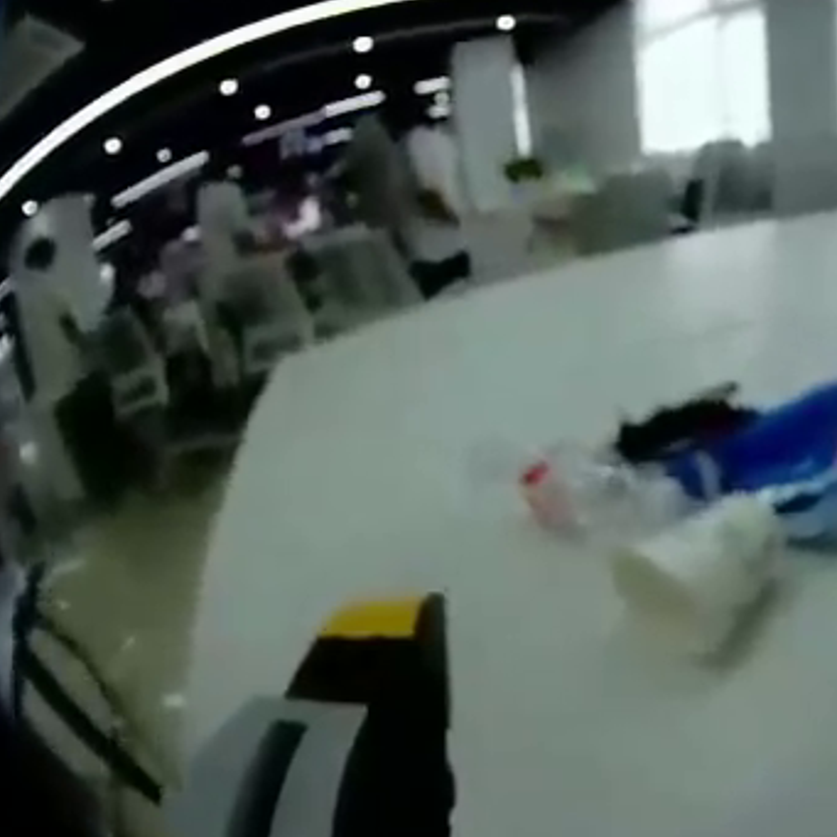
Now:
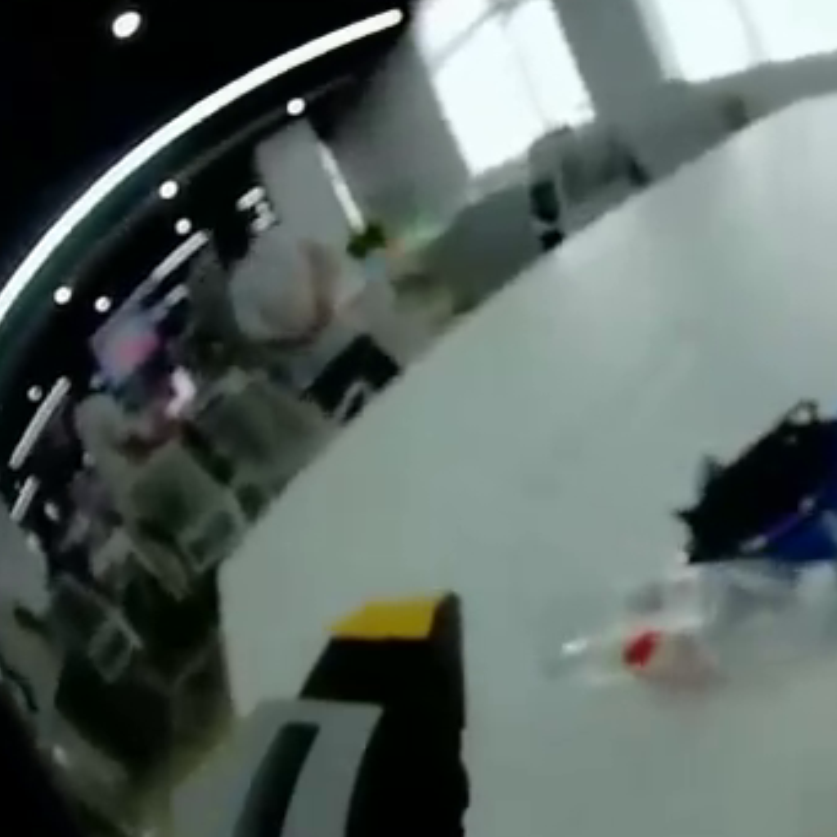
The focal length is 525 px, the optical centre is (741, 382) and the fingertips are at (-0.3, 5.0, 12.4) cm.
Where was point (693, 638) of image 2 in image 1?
[567, 479]
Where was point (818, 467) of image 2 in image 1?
[708, 424]
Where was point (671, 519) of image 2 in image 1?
[617, 424]
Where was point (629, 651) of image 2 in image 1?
[525, 474]
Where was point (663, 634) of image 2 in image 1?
[550, 471]
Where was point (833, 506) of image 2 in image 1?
[706, 451]
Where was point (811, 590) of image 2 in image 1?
[657, 492]
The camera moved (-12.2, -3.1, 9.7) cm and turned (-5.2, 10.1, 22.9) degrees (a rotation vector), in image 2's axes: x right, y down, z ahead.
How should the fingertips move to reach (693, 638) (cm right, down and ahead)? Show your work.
Match in image 1: (567, 479)
Lens distortion: large, but it mostly cancels out here
Without the rotation = (567, 479) rotated by (5.2, -10.1, -22.9) degrees = (510, 518)
Disparity in x = 510 - 693 = -183 px
Pixels from centre = 510 - 741 = -231 px
Depth = (focal length * move right - pixels from centre * move ahead) / disparity = (525 * (-12.2) - (-231) * 9.7) / (-183) = (-6405 - (-2240.7)) / (-183) = -4164.3 / (-183) = 22.8 cm
Right of the camera: about -2.3 cm
Down from the camera: about 12.3 cm
Offset = (right, down, depth) - fingertips = (-2.3, 12.3, 22.8) - (-0.3, 5.0, 12.4) = (-2.0, 7.3, 10.4) cm
Between the fingers? no
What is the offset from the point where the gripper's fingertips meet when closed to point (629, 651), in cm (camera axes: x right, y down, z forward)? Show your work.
Match in image 1: (525, 474)
Lens distortion: large, but it mostly cancels out here
Without the rotation = (525, 474) rotated by (5.2, -10.1, -22.9) degrees = (464, 533)
Disparity in x = 464 - 629 = -165 px
Pixels from centre = 464 - 741 = -277 px
Depth = (focal length * move right - pixels from centre * move ahead) / disparity = (525 * (-12.2) - (-277) * 9.7) / (-165) = (-6405 - (-2686.9)) / (-165) = -3718.1 / (-165) = 22.5 cm
Right of the camera: about -5.4 cm
Down from the camera: about 13.0 cm
Offset = (right, down, depth) - fingertips = (-5.4, 13.0, 22.5) - (-0.3, 5.0, 12.4) = (-5.1, 8.0, 10.1) cm
Between the fingers? no
